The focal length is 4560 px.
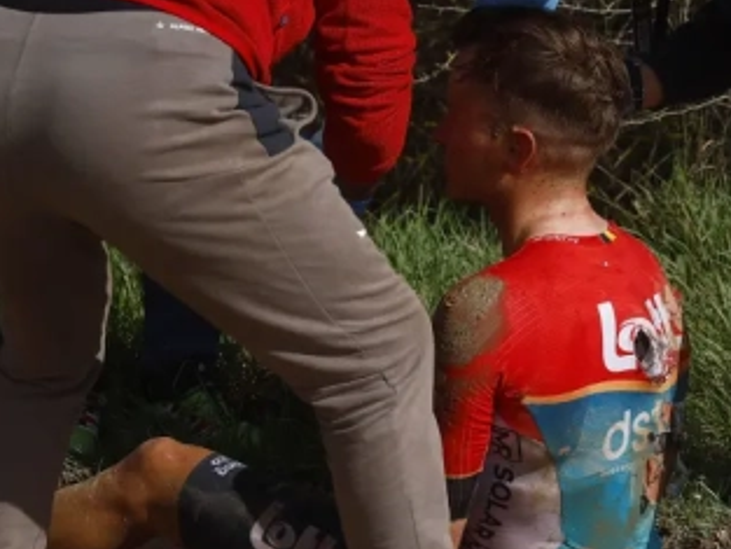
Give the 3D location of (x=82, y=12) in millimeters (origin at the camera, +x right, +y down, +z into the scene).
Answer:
(-401, -372, 6495)

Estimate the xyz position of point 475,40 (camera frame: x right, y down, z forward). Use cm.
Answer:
(19, -40, 790)

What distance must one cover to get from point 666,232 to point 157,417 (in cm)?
242

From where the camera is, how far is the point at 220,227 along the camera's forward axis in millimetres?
6632

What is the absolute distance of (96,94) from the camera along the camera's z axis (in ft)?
21.1

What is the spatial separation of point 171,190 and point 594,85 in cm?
138

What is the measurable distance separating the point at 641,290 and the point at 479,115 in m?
0.42

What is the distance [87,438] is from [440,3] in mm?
4502

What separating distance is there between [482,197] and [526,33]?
0.31 metres

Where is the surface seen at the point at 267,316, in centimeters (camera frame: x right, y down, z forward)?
(-14, 6, 674)

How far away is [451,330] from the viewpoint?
24.8 ft

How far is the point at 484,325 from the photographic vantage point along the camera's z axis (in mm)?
7509

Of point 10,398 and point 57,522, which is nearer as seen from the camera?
point 10,398

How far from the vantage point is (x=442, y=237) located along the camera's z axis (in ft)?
39.9

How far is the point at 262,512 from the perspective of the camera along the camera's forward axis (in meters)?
8.16

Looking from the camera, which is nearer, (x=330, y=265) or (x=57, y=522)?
(x=330, y=265)

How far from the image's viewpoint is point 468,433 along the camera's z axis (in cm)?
755

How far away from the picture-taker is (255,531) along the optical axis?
8165 millimetres

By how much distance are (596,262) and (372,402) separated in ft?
2.96

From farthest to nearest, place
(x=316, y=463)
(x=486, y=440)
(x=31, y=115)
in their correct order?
1. (x=316, y=463)
2. (x=486, y=440)
3. (x=31, y=115)

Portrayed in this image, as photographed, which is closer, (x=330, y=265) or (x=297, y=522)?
(x=330, y=265)

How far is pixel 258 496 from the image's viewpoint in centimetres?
819

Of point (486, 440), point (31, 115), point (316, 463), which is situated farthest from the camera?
point (316, 463)
